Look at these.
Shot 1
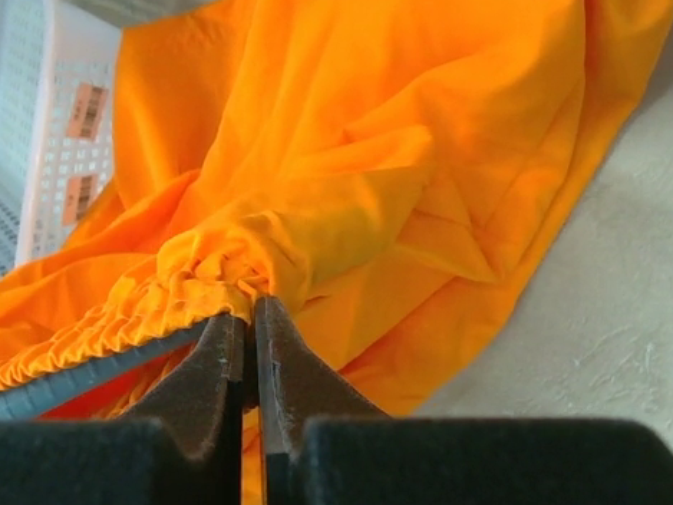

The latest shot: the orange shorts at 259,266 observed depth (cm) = 16.0
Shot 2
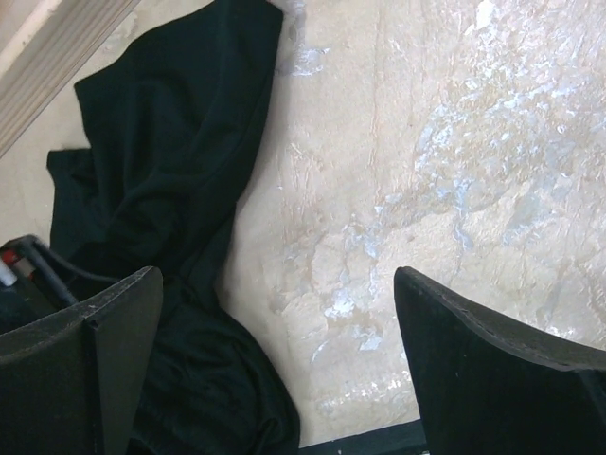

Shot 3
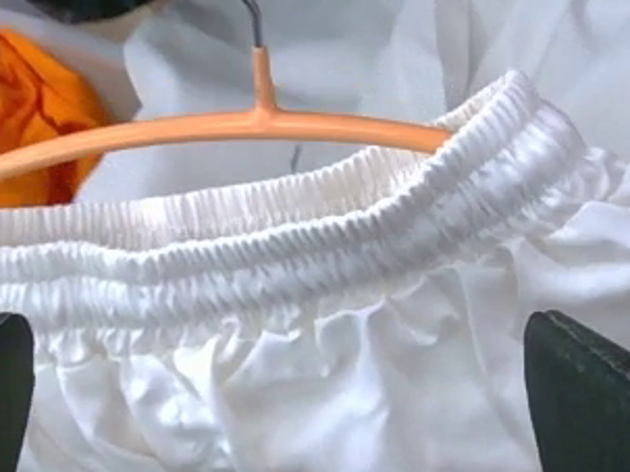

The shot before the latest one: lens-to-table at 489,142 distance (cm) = 24.2
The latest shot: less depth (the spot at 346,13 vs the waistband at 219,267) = waistband at 219,267
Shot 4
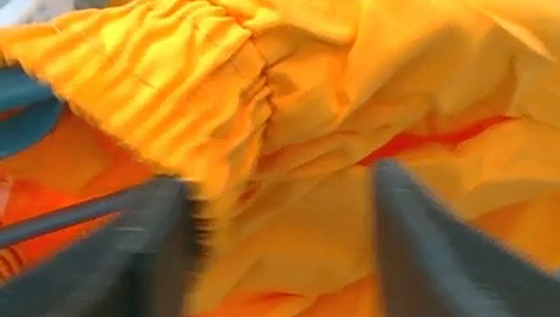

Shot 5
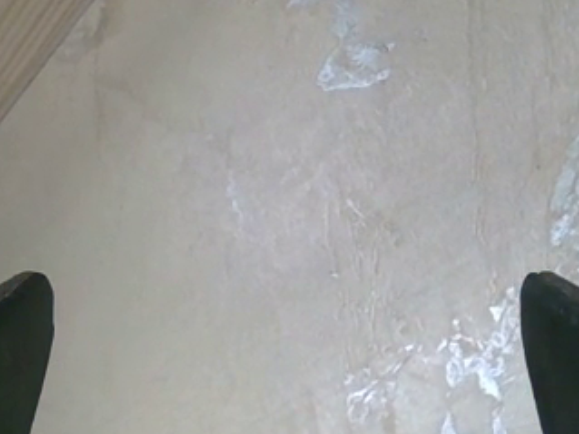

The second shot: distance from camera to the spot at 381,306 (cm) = 27.2
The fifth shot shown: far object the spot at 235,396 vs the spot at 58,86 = spot at 58,86
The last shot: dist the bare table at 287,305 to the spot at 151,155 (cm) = 10.5
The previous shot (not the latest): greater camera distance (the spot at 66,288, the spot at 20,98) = spot at 20,98
